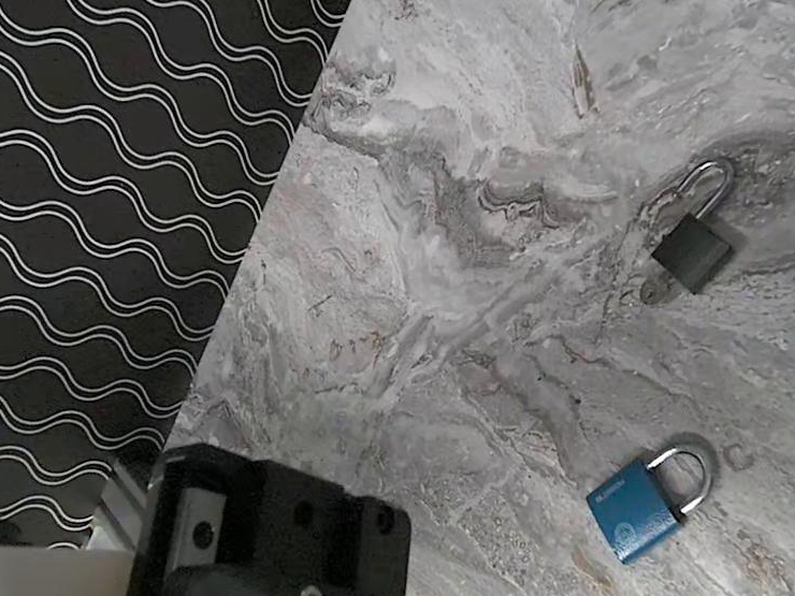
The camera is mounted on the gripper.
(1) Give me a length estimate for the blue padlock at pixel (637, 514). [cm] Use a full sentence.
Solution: The actual length of the blue padlock at pixel (637, 514) is close to 6.3cm.
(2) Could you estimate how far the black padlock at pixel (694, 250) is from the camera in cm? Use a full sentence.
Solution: The scene depth at the black padlock at pixel (694, 250) is 37.0cm.
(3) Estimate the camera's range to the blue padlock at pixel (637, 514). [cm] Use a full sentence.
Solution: Seen from the camera, the blue padlock at pixel (637, 514) lies at a depth of 35.1cm.
